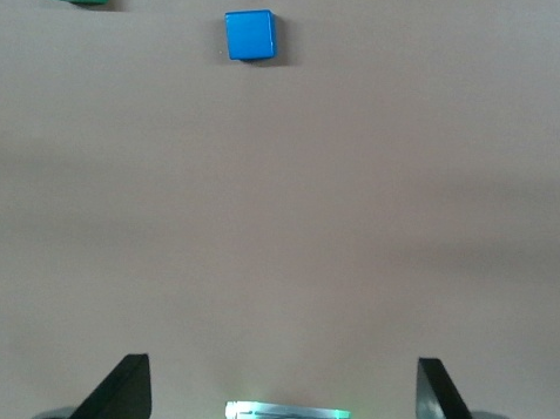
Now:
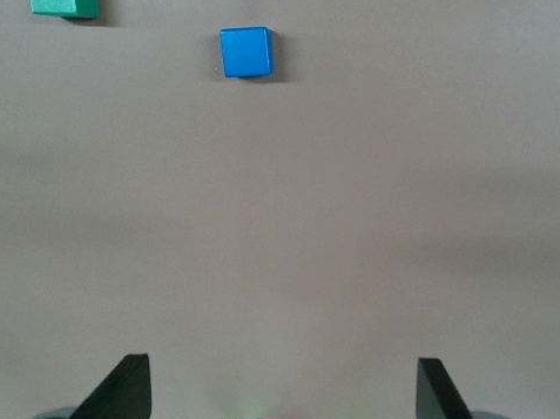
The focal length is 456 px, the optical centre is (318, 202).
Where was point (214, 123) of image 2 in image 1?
[218, 106]
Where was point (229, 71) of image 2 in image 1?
[233, 53]
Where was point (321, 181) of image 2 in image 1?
[322, 163]
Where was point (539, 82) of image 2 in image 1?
[536, 65]
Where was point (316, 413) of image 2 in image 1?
[318, 394]
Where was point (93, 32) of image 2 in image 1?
[101, 16]
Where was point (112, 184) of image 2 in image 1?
[118, 167]
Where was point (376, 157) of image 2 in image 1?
[376, 140]
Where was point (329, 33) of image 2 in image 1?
[331, 17]
